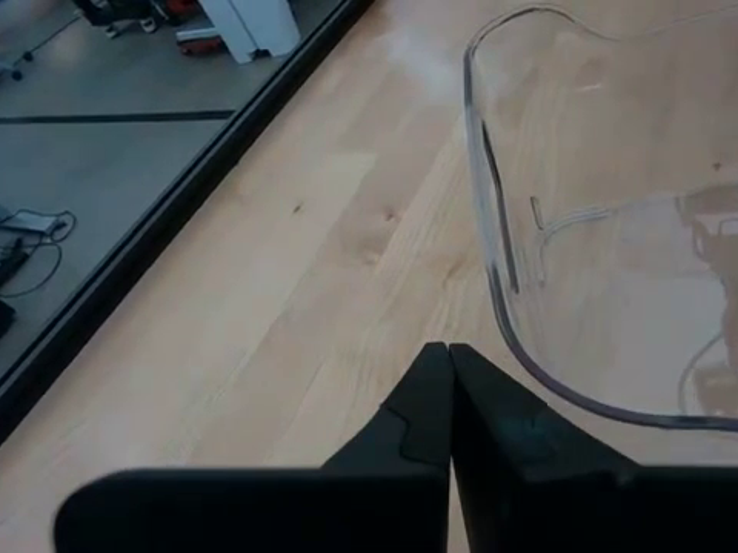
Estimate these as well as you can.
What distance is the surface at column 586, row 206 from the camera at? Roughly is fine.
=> 26 centimetres.
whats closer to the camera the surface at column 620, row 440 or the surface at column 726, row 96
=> The surface at column 620, row 440.
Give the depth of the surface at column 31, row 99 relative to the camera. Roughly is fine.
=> 345 centimetres.
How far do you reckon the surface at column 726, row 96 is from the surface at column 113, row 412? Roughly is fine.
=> 40 centimetres.
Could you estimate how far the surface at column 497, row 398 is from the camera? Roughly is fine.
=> 8 centimetres.
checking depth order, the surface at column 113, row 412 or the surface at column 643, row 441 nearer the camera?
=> The surface at column 643, row 441.
